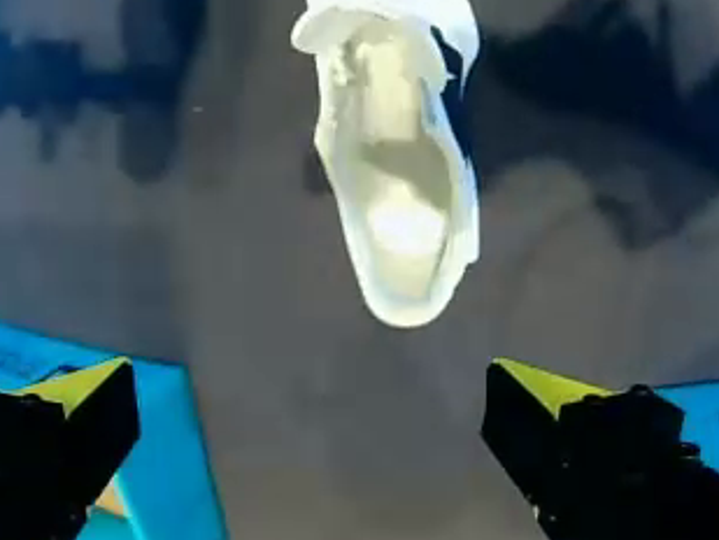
depth reading for point (x=496, y=317)	38.4 cm
point (x=473, y=196) minus point (x=31, y=406) depth	21.4 cm
point (x=140, y=212)/point (x=343, y=157) farther from lens	Point (x=140, y=212)
point (x=399, y=119) z-depth	25.7 cm
